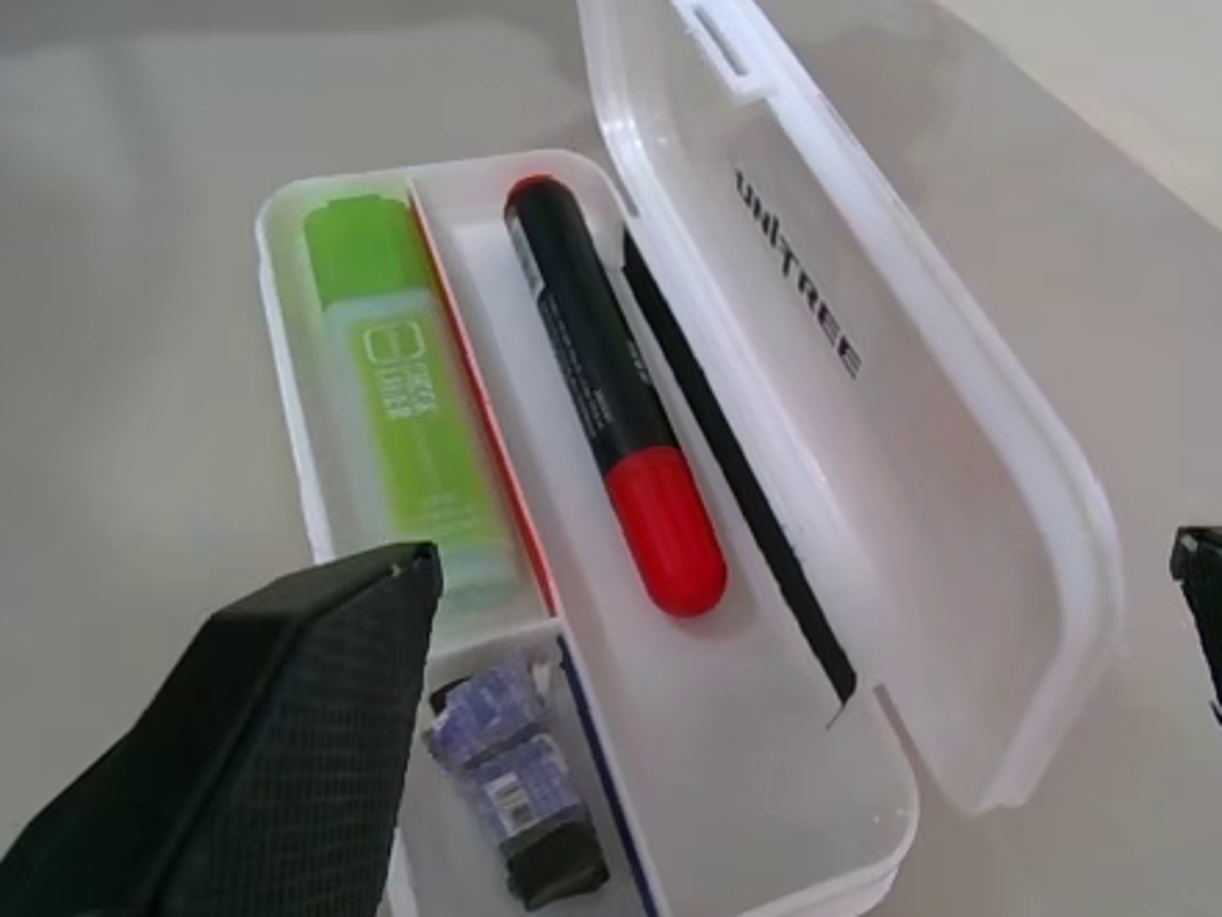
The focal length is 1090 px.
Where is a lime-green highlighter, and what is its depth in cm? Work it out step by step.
Location: (419, 466)
Edge pixels: (346, 423), (460, 390)
Size in pixels = √((460 - 346)² + (423 - 390)²) = 119 px
True size ≈ 2.3 cm
Depth = focal length × true size / size in pixels = 1090 × 2.3 / 119 = 21.1 cm
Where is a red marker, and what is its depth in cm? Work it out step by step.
Location: (652, 488)
Edge pixels: (577, 412), (649, 382)
Size in pixels = √((649 - 577)² + (412 - 382)²) = 78 px
True size ≈ 1.6 cm
Depth = focal length × true size / size in pixels = 1090 × 1.6 / 78 = 22.4 cm
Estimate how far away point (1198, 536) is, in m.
0.102
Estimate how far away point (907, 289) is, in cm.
13.8
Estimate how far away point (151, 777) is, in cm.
6.1
